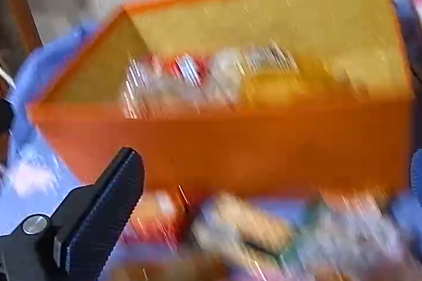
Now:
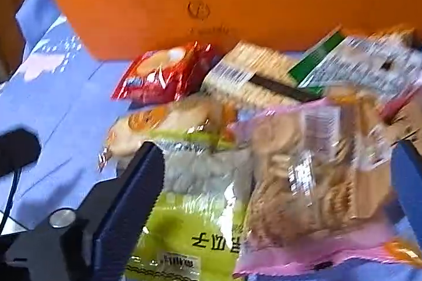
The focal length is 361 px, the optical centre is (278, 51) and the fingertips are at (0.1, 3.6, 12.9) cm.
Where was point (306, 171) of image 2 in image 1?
out of view
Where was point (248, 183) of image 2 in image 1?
out of view
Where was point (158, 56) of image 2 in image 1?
[150, 208]
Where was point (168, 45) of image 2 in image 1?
[155, 186]
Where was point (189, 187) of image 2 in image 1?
out of view
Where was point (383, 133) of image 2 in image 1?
out of view
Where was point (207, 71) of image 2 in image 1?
[197, 226]
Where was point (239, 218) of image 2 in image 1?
out of view
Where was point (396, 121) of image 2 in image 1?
out of view
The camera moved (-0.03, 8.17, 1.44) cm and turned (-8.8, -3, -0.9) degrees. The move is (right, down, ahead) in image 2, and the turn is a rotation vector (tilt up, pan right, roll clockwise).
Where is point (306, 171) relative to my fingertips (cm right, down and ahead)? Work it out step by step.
Match in image 1: out of view, so can't triangulate
Depth ≈ 17.3 cm
Right of the camera ≈ 1.4 cm
Down from the camera ≈ 6.0 cm
From the fingertips = (right, down, depth) − fingertips = (1.4, 6.0, 17.3) − (0.1, 3.6, 12.9) = (1.3, 2.4, 4.4) cm
Between the fingers? no
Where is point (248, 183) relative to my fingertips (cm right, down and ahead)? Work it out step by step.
Match in image 1: out of view, so can't triangulate
Depth ≈ 19.2 cm
Right of the camera ≈ -1.7 cm
Down from the camera ≈ 7.4 cm
From the fingertips = (right, down, depth) − fingertips = (-1.7, 7.4, 19.2) − (0.1, 3.6, 12.9) = (-1.8, 3.8, 6.3) cm
Between the fingers? no
